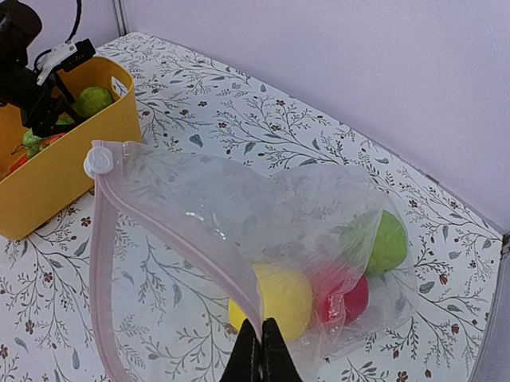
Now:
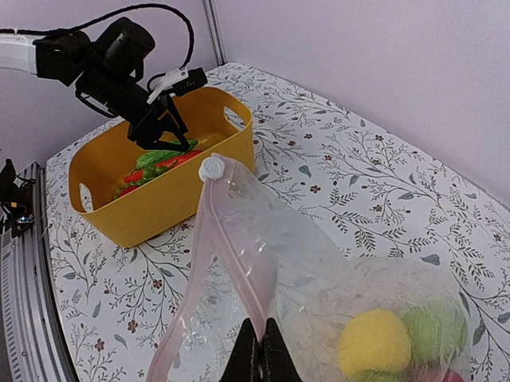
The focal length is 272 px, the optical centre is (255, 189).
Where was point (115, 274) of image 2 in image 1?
[9, 270]
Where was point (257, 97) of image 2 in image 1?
[154, 66]
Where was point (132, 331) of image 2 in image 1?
[30, 332]
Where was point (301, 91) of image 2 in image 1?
[200, 58]
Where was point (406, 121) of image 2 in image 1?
[311, 84]
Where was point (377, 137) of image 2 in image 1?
[278, 102]
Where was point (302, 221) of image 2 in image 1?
[191, 195]
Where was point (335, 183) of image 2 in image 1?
[228, 152]
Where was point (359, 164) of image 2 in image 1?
[257, 130]
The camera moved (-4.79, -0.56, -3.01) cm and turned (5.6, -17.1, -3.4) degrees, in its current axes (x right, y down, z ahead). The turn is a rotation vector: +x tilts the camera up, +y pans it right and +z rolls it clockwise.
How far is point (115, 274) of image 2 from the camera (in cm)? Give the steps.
Match in image 1: (9, 270)
Lens distortion: too large to triangulate
Estimated depth ≈ 37.7 cm
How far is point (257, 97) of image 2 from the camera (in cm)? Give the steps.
Match in image 1: (154, 66)
Lens distortion: too large to triangulate
Estimated depth ≈ 66.9 cm
